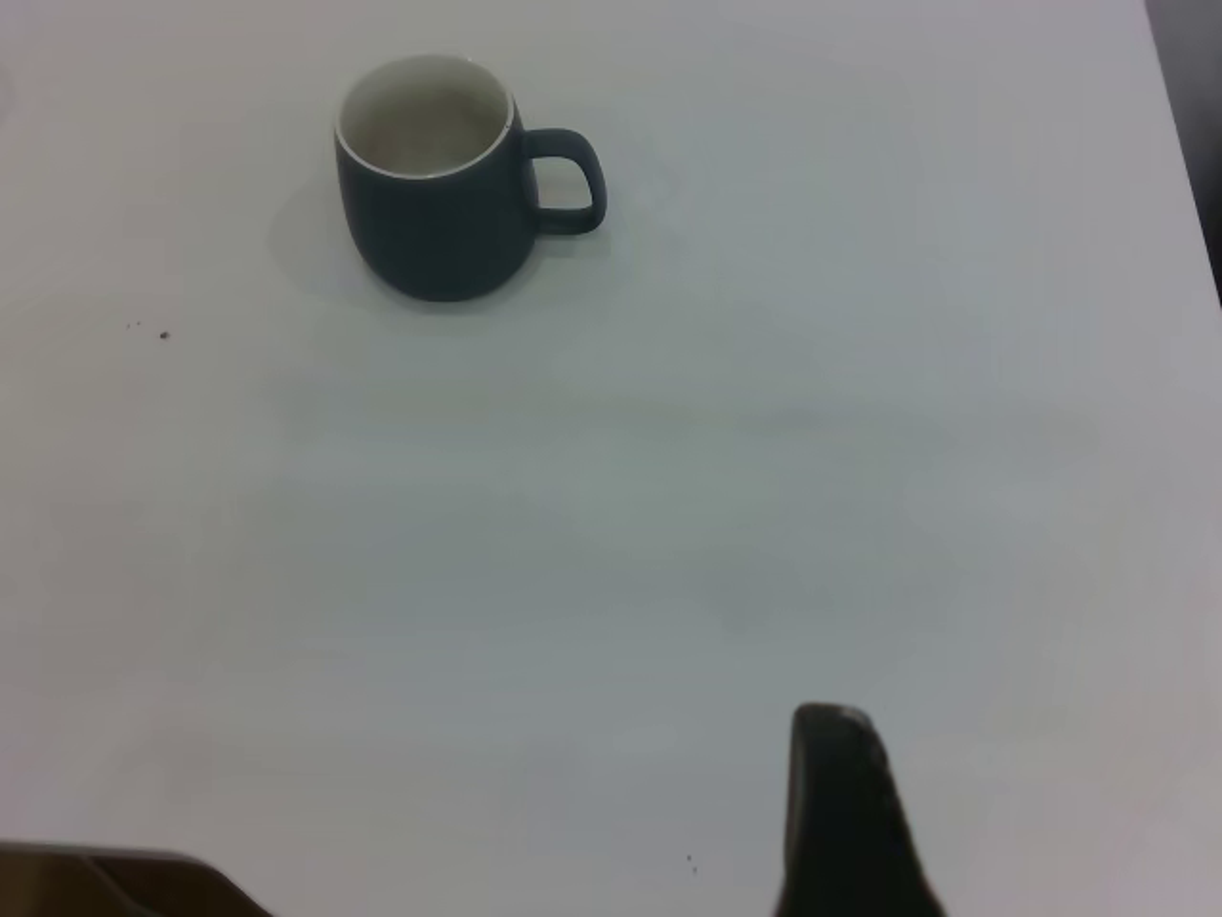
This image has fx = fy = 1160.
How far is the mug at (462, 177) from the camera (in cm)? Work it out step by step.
Physical size ≈ 11.2 cm
Edge pixels: (394, 62), (517, 269)
Size in pixels = √((517 − 394)² + (269 − 62)²) = 241 px
Distance = focal length × physical size / size in pixels = 1160 × 11.2 / 241 = 53.9 cm
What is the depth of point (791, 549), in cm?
51.1
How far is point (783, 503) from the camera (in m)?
0.52
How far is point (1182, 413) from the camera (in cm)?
53.8
